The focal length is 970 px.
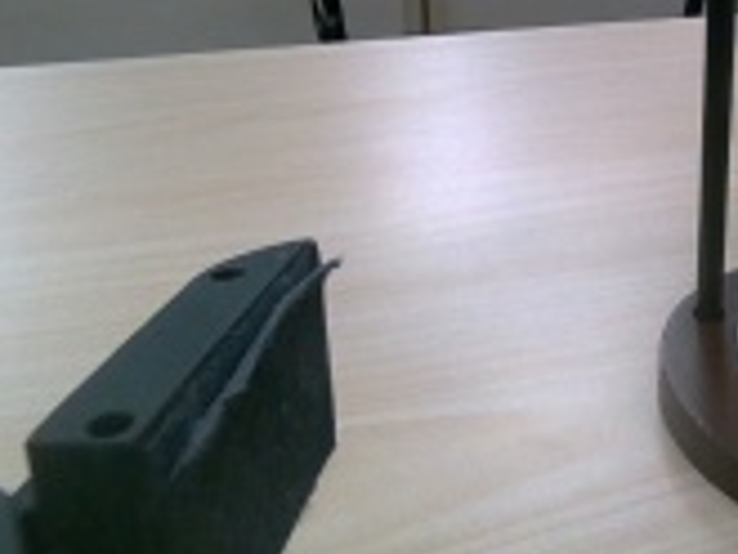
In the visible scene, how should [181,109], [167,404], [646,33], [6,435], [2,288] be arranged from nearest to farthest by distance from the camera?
[167,404] → [6,435] → [2,288] → [181,109] → [646,33]

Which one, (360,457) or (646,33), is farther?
(646,33)

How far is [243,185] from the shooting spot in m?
0.36

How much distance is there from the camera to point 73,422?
0.07 meters

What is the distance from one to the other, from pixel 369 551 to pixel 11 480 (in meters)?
0.08

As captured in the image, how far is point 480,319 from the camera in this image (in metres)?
0.26

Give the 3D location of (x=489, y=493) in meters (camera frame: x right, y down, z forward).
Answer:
(0.026, 0.045, 0.202)

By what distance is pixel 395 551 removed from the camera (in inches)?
7.54

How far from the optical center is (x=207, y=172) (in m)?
0.37

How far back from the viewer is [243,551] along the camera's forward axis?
0.268 feet

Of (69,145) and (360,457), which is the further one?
(69,145)

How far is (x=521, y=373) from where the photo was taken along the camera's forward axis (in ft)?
0.79

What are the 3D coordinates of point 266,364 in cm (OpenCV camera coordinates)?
(-0.8, 0.7, 8.5)

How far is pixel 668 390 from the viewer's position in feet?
0.68

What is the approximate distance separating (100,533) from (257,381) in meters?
0.02

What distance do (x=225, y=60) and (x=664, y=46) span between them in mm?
224

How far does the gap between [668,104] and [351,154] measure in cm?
14.2

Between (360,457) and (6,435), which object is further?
(6,435)

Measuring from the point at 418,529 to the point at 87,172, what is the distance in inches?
9.00

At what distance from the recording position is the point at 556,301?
26.9 centimetres

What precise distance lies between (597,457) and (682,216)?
0.13m

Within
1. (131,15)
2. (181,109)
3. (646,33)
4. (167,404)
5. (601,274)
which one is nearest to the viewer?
(167,404)

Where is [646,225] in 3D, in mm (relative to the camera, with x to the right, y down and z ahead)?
(90, -17, 306)
